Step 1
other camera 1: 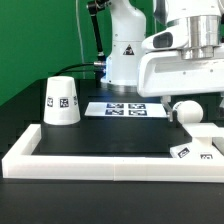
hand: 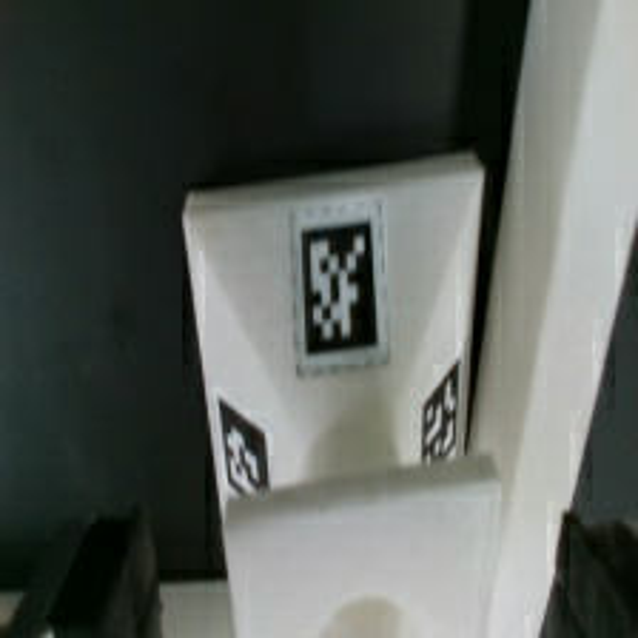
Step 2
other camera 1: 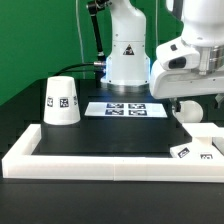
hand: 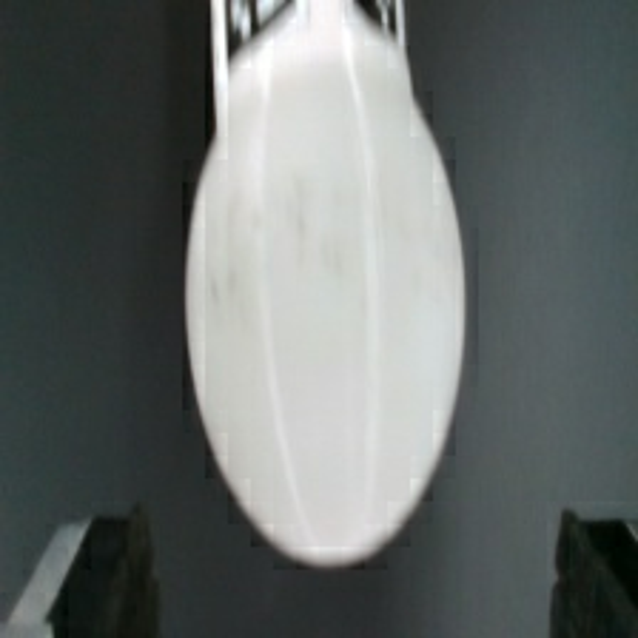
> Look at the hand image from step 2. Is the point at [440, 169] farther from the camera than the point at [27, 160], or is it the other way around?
point at [27, 160]
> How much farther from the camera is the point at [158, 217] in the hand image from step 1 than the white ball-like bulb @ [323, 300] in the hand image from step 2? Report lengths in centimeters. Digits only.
5.7
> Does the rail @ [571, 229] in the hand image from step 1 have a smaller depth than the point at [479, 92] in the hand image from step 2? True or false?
True.
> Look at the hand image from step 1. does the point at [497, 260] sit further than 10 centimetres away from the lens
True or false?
True.
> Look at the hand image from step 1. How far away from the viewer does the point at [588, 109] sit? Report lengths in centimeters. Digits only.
10.4
